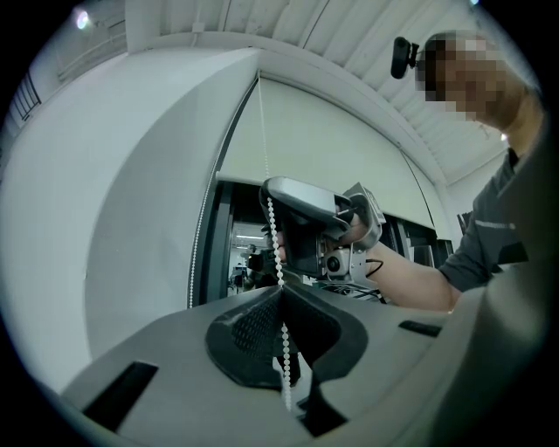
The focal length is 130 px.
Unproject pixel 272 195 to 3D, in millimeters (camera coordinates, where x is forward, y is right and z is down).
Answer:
(128, -7, -26)

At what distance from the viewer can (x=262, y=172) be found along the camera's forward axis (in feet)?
1.128

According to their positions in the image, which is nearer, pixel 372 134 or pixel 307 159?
pixel 307 159

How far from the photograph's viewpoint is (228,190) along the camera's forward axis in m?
0.360

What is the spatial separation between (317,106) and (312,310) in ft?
3.436

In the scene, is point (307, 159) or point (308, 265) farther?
point (307, 159)

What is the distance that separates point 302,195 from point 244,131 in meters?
0.400

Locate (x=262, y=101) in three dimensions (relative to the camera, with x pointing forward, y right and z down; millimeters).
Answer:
(505, -82, -587)

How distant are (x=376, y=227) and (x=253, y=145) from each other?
39.3 centimetres

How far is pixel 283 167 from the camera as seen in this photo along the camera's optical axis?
0.378m

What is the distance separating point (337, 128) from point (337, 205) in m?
0.754

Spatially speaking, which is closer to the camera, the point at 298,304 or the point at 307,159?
the point at 298,304

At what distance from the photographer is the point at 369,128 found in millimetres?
905

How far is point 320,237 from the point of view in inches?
6.83

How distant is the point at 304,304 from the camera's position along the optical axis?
76mm

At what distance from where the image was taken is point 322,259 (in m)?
0.170

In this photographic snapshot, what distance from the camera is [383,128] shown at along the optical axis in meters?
0.956

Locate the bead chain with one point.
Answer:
(272, 221)
